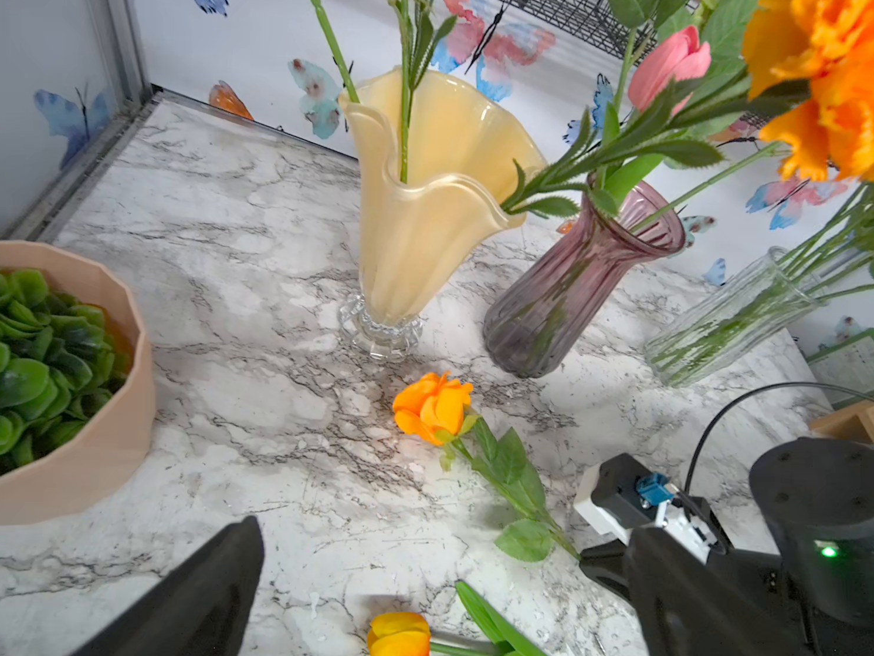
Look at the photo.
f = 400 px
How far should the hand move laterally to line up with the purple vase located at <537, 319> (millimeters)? 96 mm right, roughly.
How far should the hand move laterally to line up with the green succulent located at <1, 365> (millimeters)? 216 mm left, roughly.
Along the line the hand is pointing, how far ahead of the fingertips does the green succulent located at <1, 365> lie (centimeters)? The green succulent located at <1, 365> is 10.0 cm ahead.
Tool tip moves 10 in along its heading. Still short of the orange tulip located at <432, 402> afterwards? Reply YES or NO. NO
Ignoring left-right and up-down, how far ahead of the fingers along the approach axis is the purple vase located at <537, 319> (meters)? Close to 0.296 m.
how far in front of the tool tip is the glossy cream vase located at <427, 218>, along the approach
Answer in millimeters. About 185 mm along the axis.
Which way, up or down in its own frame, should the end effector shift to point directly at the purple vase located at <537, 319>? To aim directly at the purple vase located at <537, 319>, the end effector must shift, in its own frame, down.
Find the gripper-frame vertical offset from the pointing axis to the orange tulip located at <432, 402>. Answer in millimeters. The up/down offset of the orange tulip located at <432, 402> from the tool axis, in the gripper frame, is 114 mm down.
